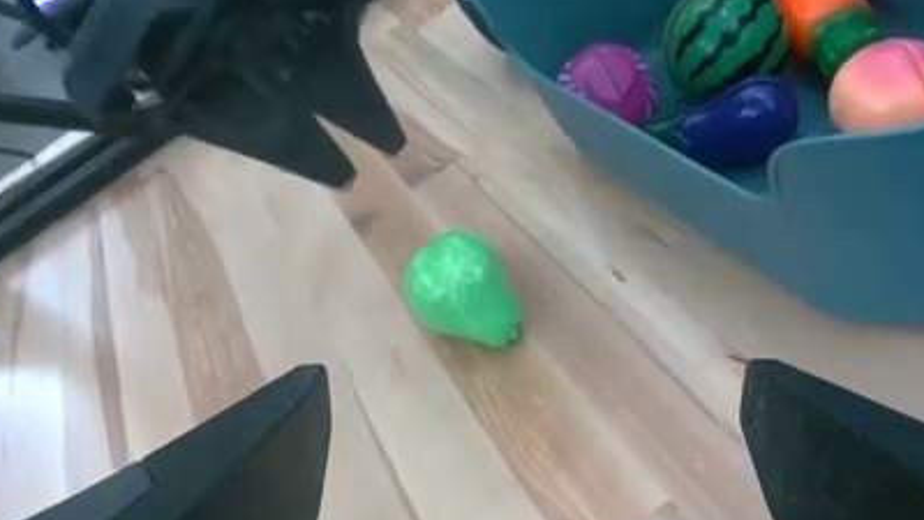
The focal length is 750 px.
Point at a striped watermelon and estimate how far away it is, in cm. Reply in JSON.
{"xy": [724, 35], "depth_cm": 36.3}
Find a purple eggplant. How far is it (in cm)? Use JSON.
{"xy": [733, 123], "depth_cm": 35.3}
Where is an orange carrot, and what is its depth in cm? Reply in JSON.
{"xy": [816, 1], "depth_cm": 36.8}
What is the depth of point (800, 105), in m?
0.371
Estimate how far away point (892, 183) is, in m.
0.210
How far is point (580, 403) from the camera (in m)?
0.321
